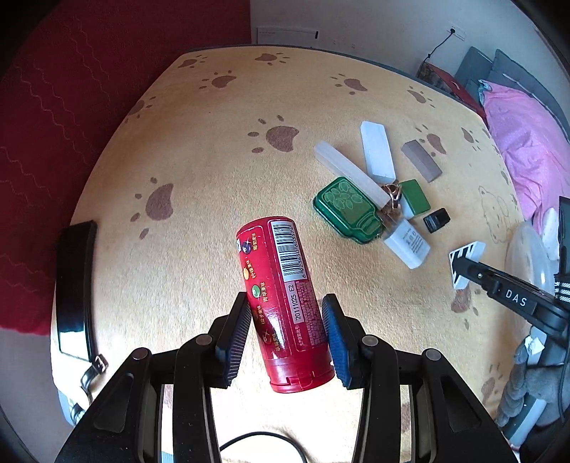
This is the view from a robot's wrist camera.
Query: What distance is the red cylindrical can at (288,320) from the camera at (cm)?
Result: Approximately 9.8 cm.
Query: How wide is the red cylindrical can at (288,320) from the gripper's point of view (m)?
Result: Close to 0.032 m.
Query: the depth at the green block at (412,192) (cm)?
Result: The camera is 20.6 cm from the green block at (412,192).
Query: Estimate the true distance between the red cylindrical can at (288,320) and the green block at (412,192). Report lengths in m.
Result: Around 0.197 m, point to point.
